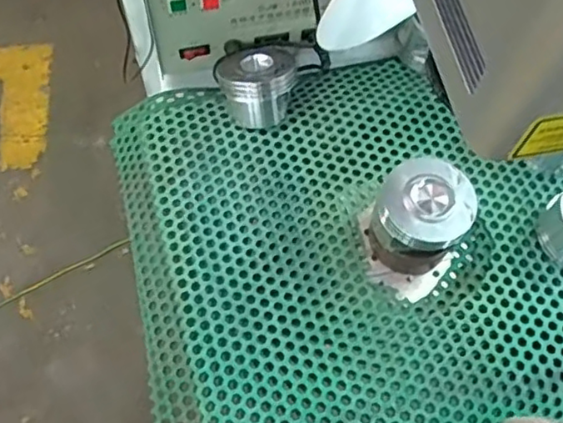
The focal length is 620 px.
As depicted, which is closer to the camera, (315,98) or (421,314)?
(421,314)

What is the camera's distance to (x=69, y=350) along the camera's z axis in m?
1.250

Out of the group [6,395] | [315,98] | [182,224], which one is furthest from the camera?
[6,395]

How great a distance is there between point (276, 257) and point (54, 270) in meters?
0.920

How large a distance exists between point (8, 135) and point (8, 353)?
1.669 ft

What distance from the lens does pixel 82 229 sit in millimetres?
1358

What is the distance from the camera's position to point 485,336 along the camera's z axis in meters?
0.519

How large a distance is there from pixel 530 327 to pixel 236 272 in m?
0.254

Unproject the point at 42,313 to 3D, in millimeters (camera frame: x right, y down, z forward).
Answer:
(-495, 210, 1279)

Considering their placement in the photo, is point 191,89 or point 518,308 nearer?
point 518,308

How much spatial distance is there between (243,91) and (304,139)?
2.89 inches

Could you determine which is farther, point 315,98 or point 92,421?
point 92,421

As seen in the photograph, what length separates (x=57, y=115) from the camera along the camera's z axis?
4.795 feet

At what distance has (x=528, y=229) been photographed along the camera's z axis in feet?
1.840

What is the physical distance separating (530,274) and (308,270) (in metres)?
0.196

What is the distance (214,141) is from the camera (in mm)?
589

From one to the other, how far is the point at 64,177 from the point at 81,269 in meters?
0.221

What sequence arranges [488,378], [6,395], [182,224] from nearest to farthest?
[488,378] → [182,224] → [6,395]

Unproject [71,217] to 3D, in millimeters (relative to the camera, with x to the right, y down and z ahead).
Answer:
(-464, 13, 1366)

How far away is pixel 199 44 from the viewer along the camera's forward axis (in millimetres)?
614

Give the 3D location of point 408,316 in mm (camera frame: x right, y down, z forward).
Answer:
(107, 89, 522)

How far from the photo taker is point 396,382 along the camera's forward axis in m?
0.499

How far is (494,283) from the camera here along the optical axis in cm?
53.8
